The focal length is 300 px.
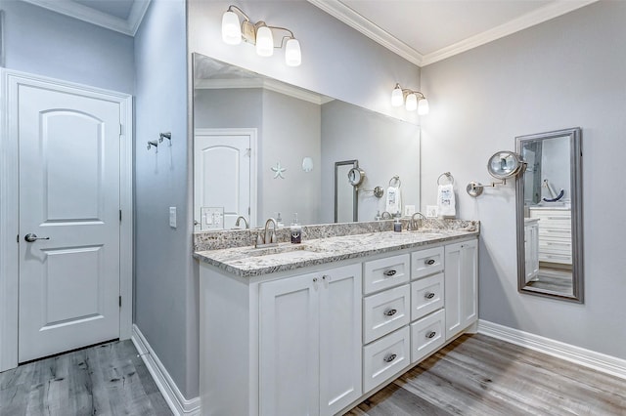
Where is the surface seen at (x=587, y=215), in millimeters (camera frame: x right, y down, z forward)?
(1971, 53, 2166)

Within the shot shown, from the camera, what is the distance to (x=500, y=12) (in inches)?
93.2

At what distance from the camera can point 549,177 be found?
2316mm

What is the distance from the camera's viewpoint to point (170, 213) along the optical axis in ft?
5.90

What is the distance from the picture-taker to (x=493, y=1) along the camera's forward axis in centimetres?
224

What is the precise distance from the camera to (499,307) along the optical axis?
263 cm

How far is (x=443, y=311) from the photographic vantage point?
2266 millimetres

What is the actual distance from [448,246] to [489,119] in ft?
4.10

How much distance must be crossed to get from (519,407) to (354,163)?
192cm

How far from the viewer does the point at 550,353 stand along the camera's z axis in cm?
233

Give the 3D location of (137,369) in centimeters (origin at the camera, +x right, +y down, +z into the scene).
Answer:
(-123, 114, 212)

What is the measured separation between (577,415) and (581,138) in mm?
1798

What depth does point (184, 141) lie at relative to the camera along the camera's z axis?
5.36 ft

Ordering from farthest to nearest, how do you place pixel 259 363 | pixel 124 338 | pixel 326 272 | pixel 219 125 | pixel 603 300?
pixel 124 338, pixel 603 300, pixel 219 125, pixel 326 272, pixel 259 363

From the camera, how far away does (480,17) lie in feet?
7.98

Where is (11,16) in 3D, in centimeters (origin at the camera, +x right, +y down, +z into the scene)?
(-210, -134, 210)

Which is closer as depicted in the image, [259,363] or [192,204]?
[259,363]

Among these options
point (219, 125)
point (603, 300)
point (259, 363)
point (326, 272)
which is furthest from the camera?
point (603, 300)

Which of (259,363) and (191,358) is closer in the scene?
(259,363)

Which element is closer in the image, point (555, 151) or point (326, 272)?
point (326, 272)

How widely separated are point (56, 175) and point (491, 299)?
3.71m

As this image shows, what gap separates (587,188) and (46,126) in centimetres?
399

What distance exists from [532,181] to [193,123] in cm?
252
